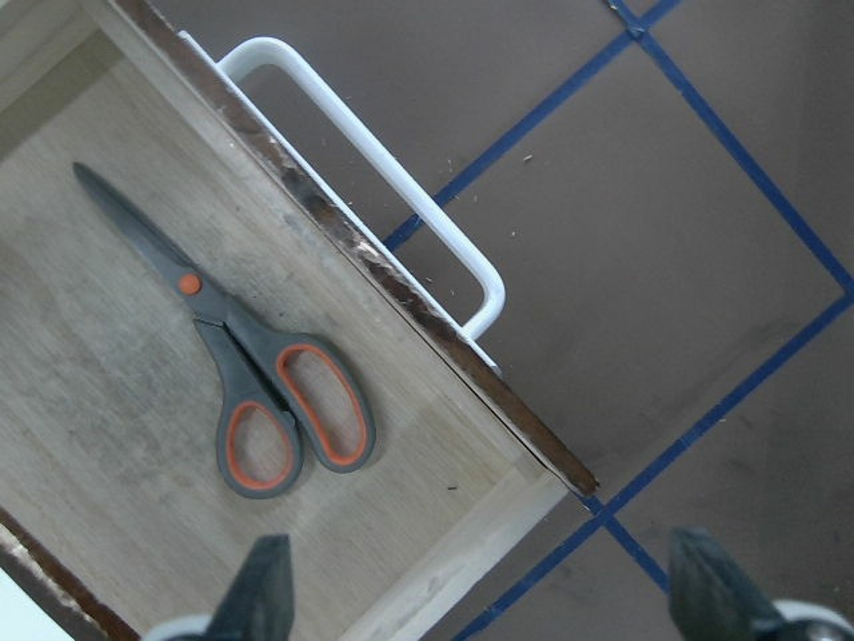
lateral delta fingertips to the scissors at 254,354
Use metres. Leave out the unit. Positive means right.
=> -0.098
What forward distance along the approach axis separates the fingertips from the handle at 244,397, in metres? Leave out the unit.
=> 0.138
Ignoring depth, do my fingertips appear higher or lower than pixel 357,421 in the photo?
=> lower
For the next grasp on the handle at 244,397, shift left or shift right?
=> left
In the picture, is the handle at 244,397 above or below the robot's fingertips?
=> above
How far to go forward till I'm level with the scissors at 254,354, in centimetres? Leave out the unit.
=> 14.2
